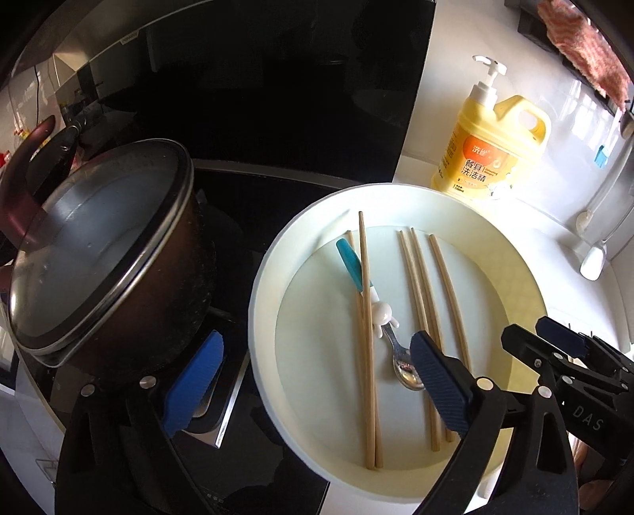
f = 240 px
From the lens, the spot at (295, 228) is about 20.1 centimetres away.
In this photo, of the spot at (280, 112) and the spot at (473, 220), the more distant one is the spot at (280, 112).
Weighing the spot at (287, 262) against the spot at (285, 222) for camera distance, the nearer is the spot at (287, 262).
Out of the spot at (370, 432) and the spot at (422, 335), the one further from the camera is the spot at (370, 432).
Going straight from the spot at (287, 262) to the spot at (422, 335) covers 13.7 centimetres.
